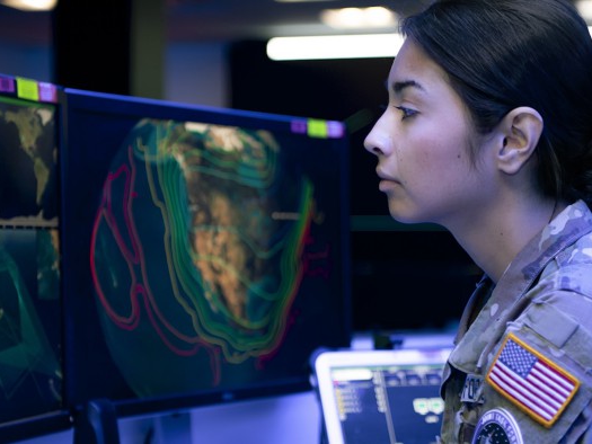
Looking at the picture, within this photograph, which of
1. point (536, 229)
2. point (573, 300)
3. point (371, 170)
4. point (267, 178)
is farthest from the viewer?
point (371, 170)

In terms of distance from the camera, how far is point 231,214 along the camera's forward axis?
165 centimetres

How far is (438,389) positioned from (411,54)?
2.29 feet

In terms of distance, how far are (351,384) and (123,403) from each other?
1.19 feet

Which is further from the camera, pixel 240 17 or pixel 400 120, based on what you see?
pixel 240 17

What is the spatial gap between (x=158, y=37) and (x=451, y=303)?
5.57 feet

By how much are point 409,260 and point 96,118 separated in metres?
2.71

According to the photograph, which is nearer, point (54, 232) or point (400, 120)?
point (400, 120)

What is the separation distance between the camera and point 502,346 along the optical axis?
86 centimetres

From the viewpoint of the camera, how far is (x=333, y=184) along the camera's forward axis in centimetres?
183

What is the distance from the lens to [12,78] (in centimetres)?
132

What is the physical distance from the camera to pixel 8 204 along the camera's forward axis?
1.31 meters

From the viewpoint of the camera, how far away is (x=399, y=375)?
5.18ft

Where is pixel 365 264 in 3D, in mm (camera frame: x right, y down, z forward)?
(304, 184, 4080)

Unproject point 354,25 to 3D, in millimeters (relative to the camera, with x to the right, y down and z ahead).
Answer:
(269, -900, 4301)

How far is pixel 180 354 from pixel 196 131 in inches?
14.8

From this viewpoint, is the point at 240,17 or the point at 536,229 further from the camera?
the point at 240,17

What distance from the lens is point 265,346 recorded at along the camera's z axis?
5.58 ft

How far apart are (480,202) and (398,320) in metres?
3.00

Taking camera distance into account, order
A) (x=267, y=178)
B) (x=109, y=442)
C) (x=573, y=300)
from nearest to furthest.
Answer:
1. (x=573, y=300)
2. (x=109, y=442)
3. (x=267, y=178)

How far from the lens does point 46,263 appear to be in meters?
1.38

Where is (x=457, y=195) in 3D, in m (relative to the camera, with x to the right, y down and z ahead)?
(0.18, -0.03, 1.03)

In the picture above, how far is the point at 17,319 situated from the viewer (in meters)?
1.32
